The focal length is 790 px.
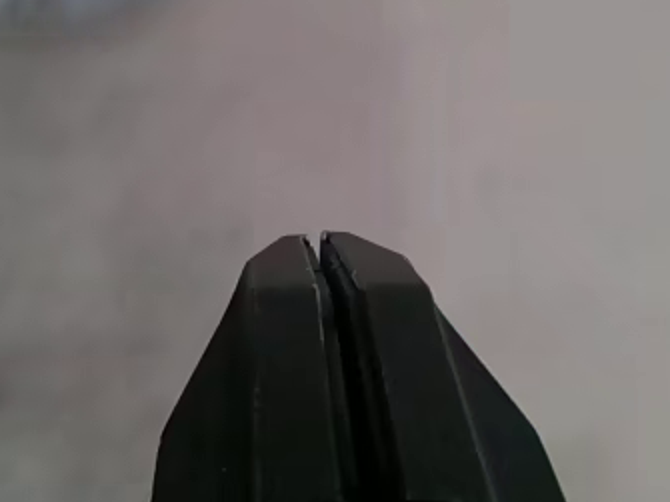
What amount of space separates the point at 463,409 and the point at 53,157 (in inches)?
3.28

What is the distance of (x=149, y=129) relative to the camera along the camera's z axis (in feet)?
0.430

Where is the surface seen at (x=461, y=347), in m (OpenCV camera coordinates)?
(0.011, 0.009, 0.075)

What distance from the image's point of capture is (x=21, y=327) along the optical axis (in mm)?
115

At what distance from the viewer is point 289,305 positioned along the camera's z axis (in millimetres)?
75

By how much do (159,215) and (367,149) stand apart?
0.044m

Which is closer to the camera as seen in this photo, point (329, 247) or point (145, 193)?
point (329, 247)

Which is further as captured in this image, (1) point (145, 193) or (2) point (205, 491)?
(1) point (145, 193)

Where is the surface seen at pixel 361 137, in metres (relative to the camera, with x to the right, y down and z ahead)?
(0.005, -0.022, 0.151)

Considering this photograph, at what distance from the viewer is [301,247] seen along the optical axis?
93 mm

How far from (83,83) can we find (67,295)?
3.6 centimetres

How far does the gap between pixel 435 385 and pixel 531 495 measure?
0.011 m

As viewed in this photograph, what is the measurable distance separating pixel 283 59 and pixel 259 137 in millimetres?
17

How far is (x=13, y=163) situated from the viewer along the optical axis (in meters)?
0.119

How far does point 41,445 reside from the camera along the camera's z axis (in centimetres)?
11.2

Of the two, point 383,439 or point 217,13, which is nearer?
point 383,439

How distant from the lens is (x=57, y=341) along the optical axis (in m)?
0.117

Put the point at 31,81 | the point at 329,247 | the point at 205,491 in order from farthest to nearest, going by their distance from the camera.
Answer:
the point at 31,81
the point at 329,247
the point at 205,491

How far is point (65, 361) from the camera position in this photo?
0.382 feet

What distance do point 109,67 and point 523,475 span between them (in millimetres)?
97

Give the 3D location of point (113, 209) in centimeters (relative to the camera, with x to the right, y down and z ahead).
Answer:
(-3.6, -0.7, 12.5)

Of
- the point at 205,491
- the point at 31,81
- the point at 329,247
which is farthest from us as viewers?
the point at 31,81

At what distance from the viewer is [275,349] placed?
0.070m
